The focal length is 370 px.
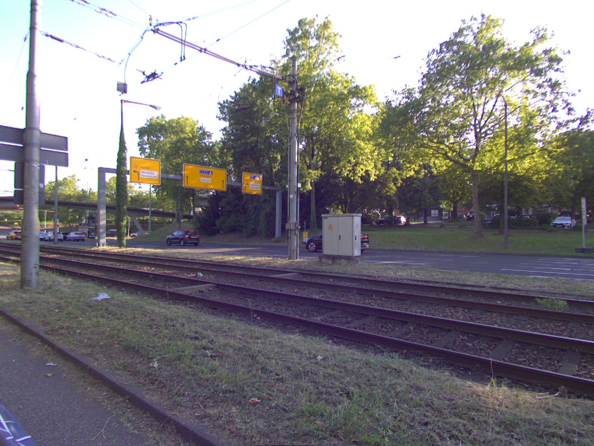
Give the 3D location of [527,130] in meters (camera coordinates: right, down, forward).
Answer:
(15.30, -6.00, 25.05)

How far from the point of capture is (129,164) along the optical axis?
92.4ft

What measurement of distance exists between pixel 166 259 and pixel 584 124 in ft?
91.6

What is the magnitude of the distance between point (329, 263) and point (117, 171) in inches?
704

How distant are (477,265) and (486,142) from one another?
1645 cm

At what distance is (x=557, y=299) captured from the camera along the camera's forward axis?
766cm

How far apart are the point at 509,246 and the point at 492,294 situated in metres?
21.0

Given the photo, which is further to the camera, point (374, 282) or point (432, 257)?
point (432, 257)

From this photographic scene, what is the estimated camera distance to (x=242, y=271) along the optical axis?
13.7m

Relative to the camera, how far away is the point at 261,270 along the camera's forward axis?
13.2 m

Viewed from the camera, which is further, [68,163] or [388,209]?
[388,209]

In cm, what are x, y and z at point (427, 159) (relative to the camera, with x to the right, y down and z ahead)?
(1255, -594, 3611)

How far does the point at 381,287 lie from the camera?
9.89 m

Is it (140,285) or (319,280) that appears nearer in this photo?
(140,285)

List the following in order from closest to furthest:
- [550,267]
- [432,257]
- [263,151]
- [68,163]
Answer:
[68,163] < [550,267] < [432,257] < [263,151]

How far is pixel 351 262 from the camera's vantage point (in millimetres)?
12798

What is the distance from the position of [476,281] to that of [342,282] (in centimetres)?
347

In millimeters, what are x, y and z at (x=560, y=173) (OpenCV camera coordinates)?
(19671, -3632, 28276)

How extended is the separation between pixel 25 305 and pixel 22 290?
6.27ft

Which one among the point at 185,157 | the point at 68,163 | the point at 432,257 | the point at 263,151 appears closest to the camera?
the point at 68,163

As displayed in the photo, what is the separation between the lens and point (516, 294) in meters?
8.08

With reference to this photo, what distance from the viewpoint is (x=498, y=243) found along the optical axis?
27.8 meters

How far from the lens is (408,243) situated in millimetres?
31380
